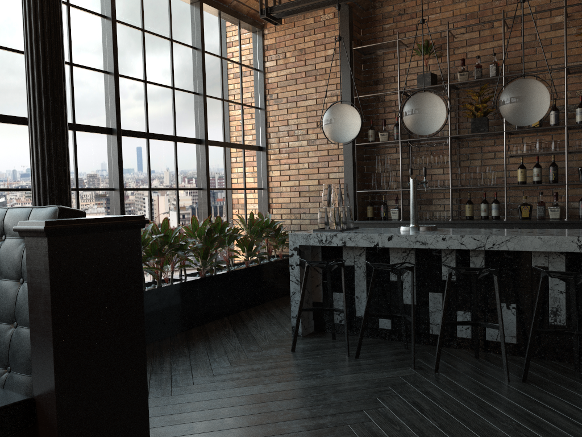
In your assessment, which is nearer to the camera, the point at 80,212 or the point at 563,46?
the point at 80,212

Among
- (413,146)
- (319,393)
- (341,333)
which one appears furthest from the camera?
(413,146)

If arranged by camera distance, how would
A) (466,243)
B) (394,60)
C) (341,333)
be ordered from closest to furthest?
(466,243), (341,333), (394,60)

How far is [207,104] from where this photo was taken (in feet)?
19.2

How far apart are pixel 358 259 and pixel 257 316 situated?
1.47 m

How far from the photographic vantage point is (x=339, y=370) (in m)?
3.50

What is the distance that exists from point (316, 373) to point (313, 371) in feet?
0.13

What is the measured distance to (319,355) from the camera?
385cm

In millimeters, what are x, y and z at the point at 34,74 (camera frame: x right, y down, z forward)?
(-1379, -776, 2714)

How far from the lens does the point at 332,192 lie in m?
4.49

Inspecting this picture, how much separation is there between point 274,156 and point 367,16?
6.96 ft

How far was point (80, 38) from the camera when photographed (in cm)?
441

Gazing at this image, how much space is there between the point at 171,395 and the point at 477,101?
14.1 feet

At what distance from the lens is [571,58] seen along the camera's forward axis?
5.23 m

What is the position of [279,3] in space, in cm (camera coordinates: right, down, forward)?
(-11, -205, 482)

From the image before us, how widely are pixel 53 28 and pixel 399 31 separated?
4.47m

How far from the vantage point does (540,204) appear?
206 inches

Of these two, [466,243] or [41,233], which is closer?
[41,233]

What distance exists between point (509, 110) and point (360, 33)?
10.6 ft

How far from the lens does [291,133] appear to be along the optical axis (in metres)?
6.54

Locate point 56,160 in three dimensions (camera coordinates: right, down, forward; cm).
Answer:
(-128, -32, 275)

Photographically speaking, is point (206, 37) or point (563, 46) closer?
point (563, 46)

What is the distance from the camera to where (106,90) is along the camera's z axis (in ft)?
15.2
